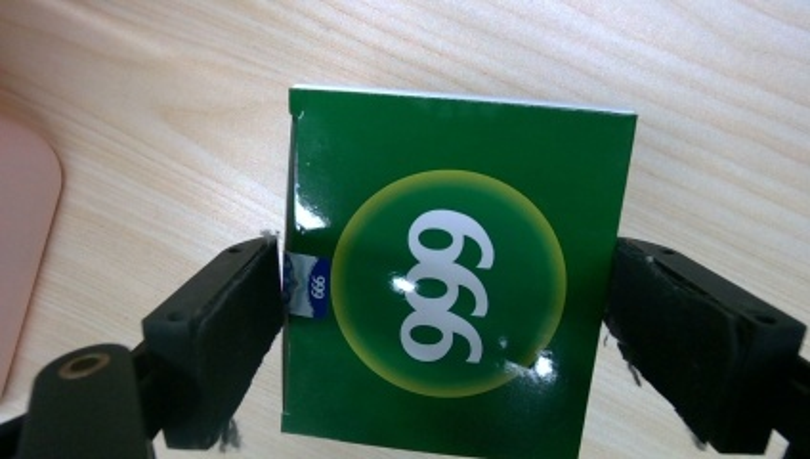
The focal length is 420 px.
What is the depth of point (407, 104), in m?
0.080
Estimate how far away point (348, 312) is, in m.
0.088
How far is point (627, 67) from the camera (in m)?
0.155
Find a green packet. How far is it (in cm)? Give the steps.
Position in the image: (457, 192)
Edges: (284, 263), (606, 286)
Size in the image = √((606 - 284)² + (286 - 263)²) = 323 px
Actual size ≈ 6.7 cm
Distance = focal length · actual size / size in the image = 420 · 6.7 / 323 = 8.7 cm
